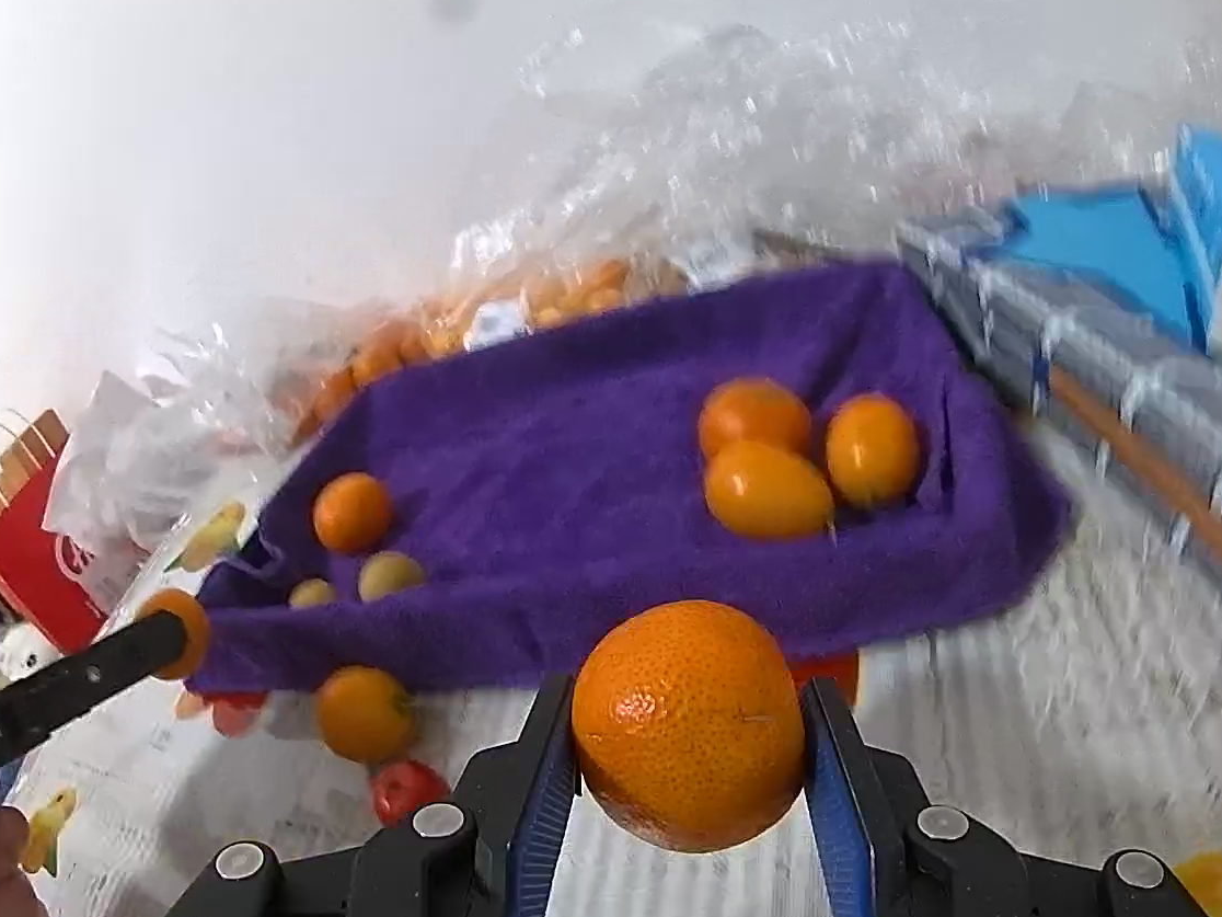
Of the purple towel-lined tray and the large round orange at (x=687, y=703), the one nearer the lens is the large round orange.
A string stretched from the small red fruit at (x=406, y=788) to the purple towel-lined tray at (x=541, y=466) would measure 7 inches.
